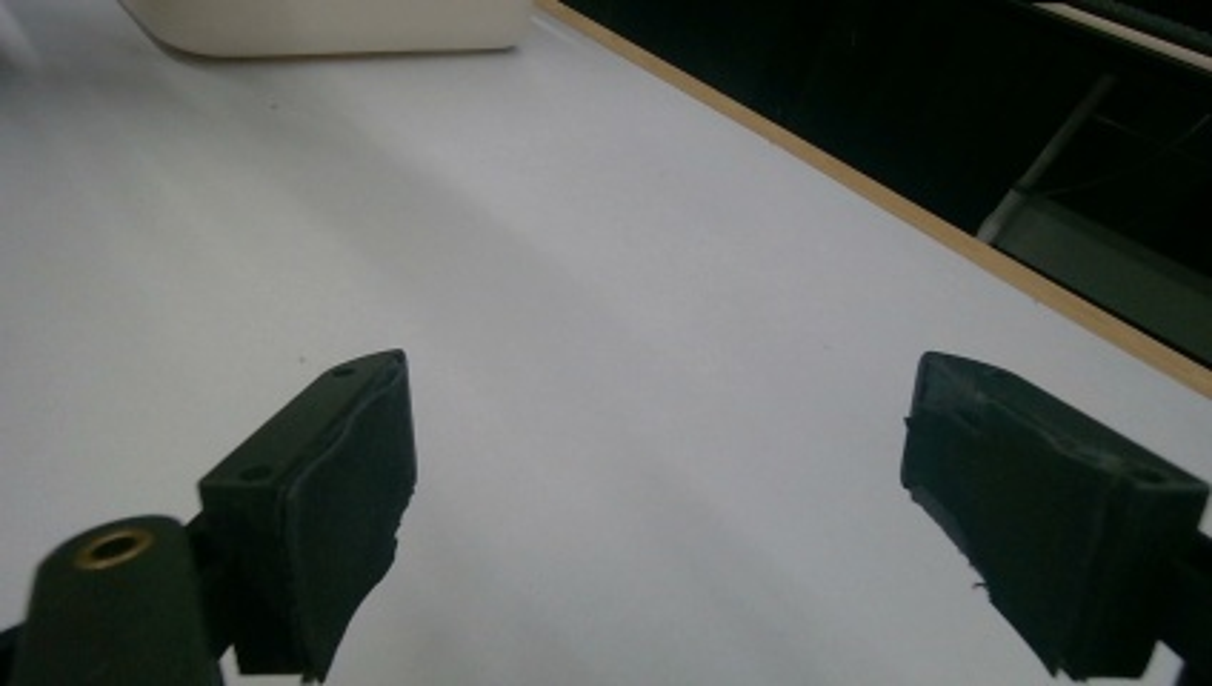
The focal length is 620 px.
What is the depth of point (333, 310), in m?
0.220
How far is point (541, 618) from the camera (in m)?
0.158
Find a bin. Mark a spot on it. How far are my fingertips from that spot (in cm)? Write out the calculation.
Where the fingertips would meet: at (653, 390), depth ≈ 11.2 cm
Bin: at (330, 27), depth ≈ 35.3 cm
Forward = object depth − fingertip depth = 35.3 − 11.2 = 24.1 cm
Right of the fingertips ≈ -16.6 cm
Down from the fingertips ≈ -19.1 cm
Straight-line distance = √(forward² + right² + down²) = √(24.1² + (-16.6)² + (-19.1)²) = 34.9 cm
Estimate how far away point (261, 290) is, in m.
0.218
